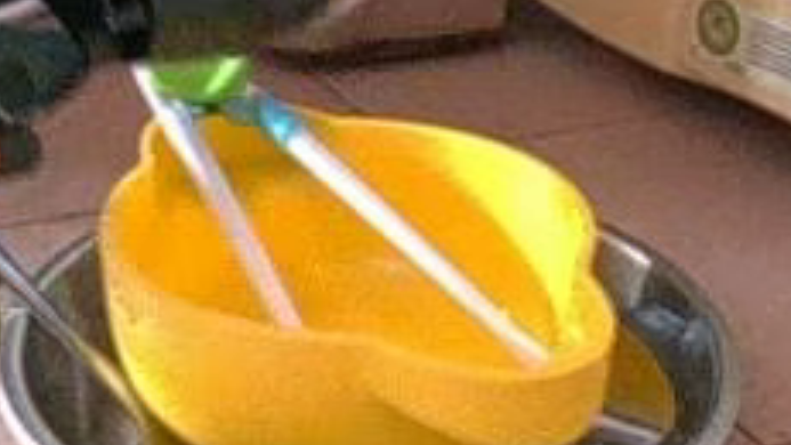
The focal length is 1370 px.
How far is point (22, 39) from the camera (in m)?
0.280
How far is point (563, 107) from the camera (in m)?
0.502
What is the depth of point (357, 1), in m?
0.519
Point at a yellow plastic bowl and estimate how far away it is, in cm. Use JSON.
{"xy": [357, 405], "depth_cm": 26.1}
